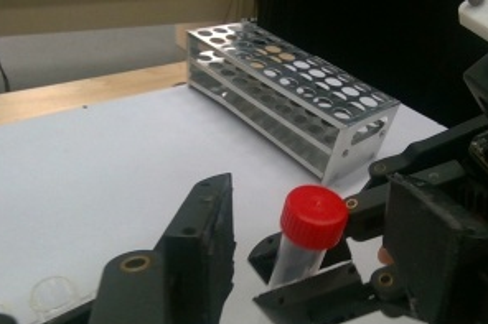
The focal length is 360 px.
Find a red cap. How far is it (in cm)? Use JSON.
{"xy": [315, 214], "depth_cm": 11.2}
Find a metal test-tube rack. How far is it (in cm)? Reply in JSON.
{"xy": [323, 115], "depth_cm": 33.3}
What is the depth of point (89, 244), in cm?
27.1
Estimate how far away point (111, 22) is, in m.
1.431
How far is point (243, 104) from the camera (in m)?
0.423
